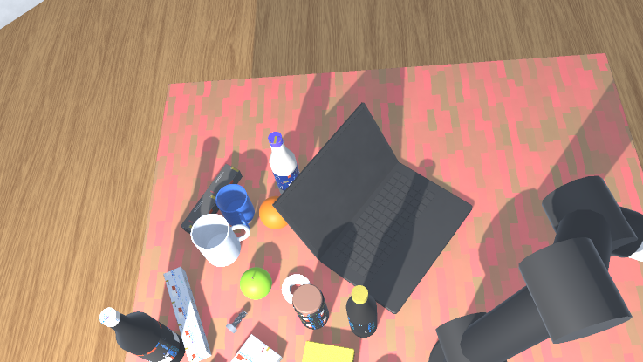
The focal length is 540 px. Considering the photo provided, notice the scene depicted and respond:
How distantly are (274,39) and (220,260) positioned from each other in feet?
5.962

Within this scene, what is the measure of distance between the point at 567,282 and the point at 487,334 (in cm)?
20.9

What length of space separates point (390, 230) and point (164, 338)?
0.545 m

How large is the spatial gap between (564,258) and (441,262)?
0.541 meters

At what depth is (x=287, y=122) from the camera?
1441 mm

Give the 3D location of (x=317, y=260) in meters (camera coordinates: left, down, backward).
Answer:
(0.011, 0.184, -1.249)

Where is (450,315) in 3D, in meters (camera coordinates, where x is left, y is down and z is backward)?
(-0.277, 0.289, -1.160)

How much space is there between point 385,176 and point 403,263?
22.6cm

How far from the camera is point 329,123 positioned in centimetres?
142.7

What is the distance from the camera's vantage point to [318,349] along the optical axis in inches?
44.07

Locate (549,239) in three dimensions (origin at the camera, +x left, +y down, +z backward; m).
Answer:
(-0.511, 0.132, -1.219)

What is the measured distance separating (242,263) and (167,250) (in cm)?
19.2

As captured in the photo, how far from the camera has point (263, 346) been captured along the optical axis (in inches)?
44.83

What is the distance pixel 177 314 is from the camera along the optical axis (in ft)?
3.874

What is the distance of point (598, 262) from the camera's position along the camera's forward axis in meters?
0.690

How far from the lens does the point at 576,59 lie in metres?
1.444

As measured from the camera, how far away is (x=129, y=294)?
7.274ft

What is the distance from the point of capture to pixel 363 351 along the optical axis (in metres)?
1.142
